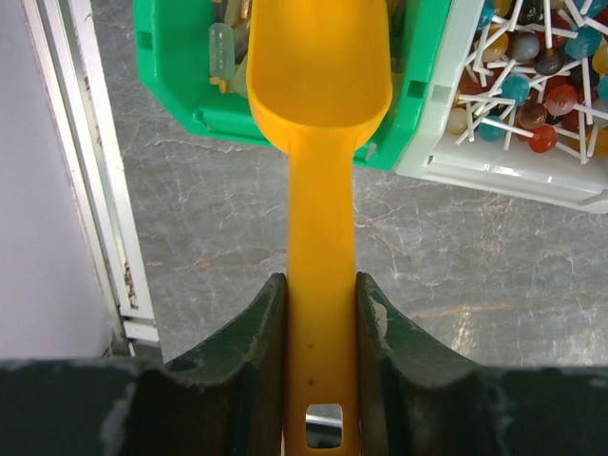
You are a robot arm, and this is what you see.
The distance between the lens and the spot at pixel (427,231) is 11 inches.
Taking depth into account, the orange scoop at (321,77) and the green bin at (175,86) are 3 inches apart.
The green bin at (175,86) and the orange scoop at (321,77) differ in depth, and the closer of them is the orange scoop.
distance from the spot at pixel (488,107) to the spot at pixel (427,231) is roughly 4 inches
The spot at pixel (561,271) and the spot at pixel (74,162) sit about 15 inches from each other.
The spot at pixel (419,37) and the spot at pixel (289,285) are 4 inches apart.
